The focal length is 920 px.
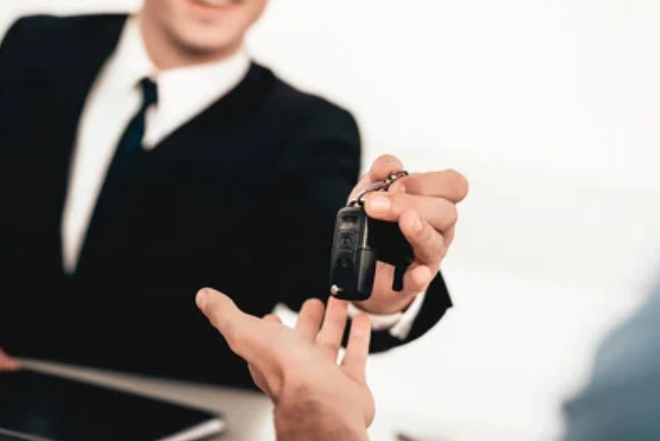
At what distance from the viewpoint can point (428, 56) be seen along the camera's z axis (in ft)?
3.73

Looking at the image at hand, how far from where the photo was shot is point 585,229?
115cm

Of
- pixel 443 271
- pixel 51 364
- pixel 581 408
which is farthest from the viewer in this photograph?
pixel 51 364

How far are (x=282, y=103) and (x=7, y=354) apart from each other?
1.58 feet

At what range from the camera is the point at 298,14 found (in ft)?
3.81

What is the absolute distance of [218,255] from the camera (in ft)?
3.80

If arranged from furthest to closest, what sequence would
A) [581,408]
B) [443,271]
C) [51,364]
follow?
[51,364], [443,271], [581,408]

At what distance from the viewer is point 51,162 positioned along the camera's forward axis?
1222 millimetres

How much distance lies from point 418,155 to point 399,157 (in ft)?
0.08

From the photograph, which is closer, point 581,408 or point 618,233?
point 581,408

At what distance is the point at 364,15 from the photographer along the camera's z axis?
115 centimetres

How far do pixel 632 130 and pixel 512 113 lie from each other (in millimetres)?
150

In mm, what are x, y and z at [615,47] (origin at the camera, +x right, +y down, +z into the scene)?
(351, -212, 1115)

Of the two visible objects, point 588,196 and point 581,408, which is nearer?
point 581,408

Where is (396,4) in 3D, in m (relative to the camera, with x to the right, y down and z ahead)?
(0.08, -0.27, 1.14)

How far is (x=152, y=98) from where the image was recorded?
3.92 ft

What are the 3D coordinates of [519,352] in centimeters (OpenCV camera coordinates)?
(24, 17, 116)

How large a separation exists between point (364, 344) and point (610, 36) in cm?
56

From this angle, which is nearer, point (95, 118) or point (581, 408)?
point (581, 408)

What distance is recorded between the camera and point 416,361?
1.10m

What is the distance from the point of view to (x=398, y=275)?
85 centimetres

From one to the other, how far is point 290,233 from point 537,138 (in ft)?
1.08

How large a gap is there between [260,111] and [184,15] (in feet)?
0.51
